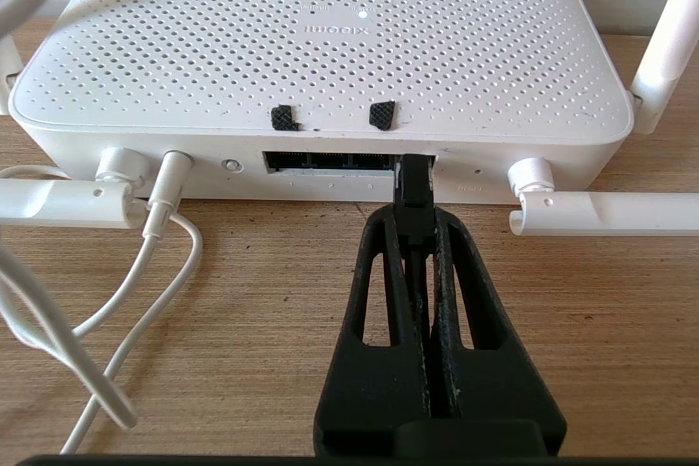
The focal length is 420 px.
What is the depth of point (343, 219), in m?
0.15
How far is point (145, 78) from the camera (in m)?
0.13
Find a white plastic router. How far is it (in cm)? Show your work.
Position in the image: (156, 76)
Endpoints: (13, 117), (659, 117)
Span in the image = 659 − 13 = 646 px
True span ≈ 21.7 cm
Depth = focal length × true span ÷ span in the image = 420 × 21.7 ÷ 646 = 14.1 cm
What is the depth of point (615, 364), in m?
0.13
